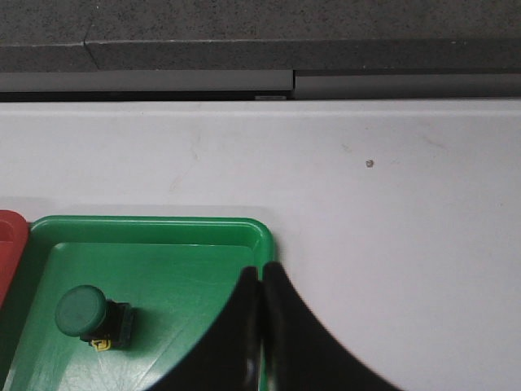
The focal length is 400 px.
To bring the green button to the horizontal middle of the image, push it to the right.
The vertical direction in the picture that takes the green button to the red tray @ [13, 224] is up.
